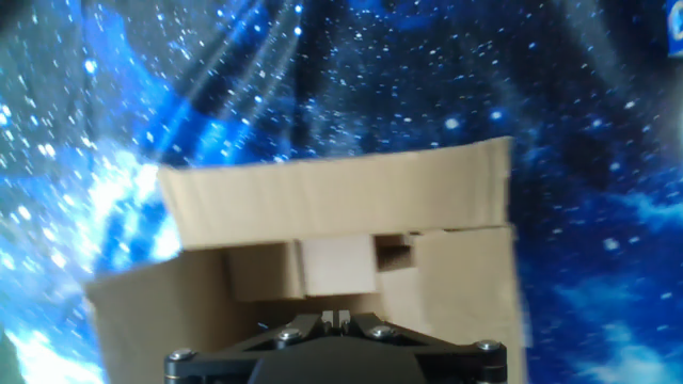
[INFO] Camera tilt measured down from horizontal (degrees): 79
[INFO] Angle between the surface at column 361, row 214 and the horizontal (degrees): 25
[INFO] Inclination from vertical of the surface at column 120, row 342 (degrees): 46
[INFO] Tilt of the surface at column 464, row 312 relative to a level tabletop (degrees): 7
